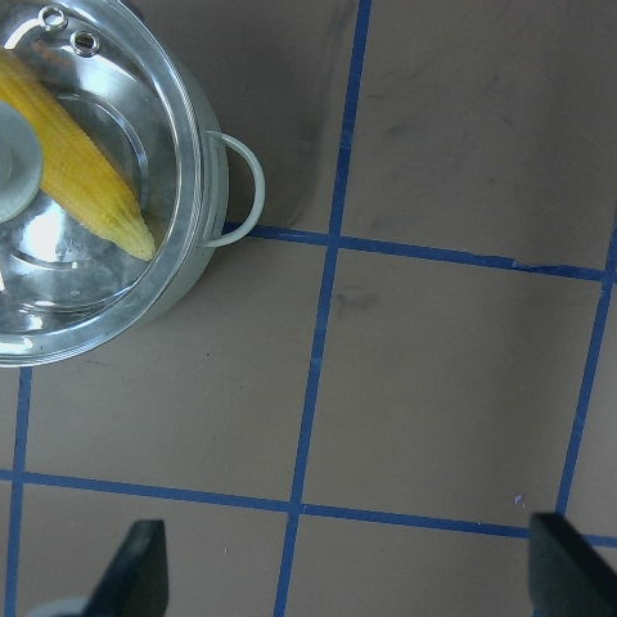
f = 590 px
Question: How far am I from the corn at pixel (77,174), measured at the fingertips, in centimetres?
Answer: 32.0 centimetres

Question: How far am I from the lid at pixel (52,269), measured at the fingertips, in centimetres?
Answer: 33.0 centimetres

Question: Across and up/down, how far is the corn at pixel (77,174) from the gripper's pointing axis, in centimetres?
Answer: 15.9 centimetres to the left and 12.5 centimetres up

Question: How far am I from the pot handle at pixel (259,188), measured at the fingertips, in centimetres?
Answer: 25.1 centimetres

